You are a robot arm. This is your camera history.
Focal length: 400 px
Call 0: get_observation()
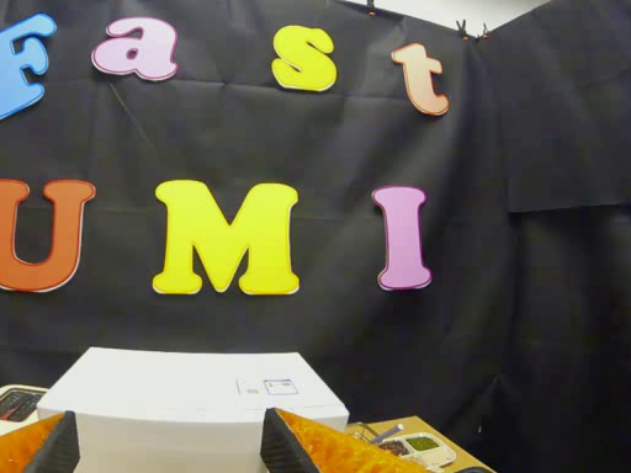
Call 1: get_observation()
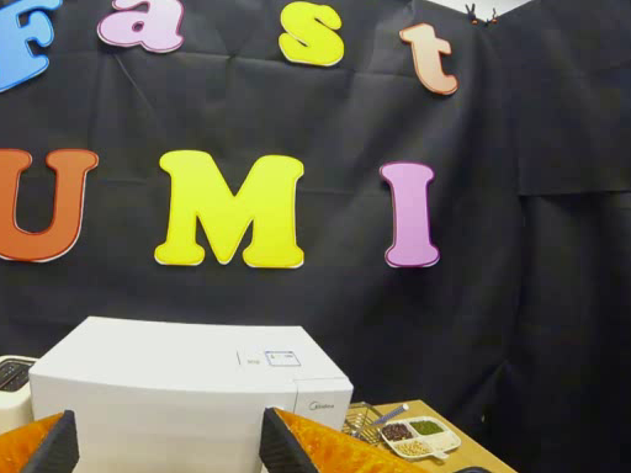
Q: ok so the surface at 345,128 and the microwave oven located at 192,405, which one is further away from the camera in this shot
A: the surface at 345,128
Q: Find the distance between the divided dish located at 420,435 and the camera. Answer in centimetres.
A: 66.7 centimeters
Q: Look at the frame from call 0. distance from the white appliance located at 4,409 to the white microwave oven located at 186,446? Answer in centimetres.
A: 31.2 centimeters
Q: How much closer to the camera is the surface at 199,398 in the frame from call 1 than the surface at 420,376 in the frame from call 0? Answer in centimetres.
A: 60.1 centimeters
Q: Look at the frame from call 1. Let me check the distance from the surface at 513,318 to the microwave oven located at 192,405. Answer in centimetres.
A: 103.0 centimeters
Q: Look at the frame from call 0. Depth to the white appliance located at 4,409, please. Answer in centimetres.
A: 40.1 centimeters
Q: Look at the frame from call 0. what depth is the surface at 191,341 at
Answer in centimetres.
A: 79.3 centimeters
